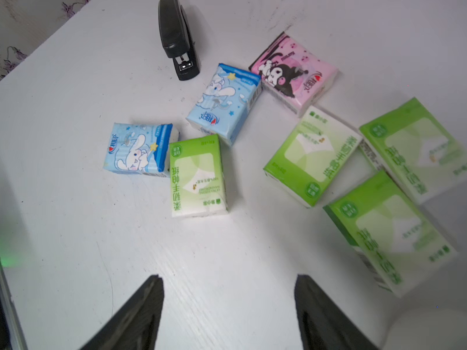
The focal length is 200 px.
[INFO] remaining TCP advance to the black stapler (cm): 19
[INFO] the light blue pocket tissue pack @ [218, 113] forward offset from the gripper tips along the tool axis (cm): 14
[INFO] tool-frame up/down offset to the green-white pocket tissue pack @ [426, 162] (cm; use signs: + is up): +3
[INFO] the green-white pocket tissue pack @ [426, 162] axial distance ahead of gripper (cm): 8
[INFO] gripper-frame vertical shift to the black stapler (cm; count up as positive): +11
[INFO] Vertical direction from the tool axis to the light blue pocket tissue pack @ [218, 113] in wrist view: up
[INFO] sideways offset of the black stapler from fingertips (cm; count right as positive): -5
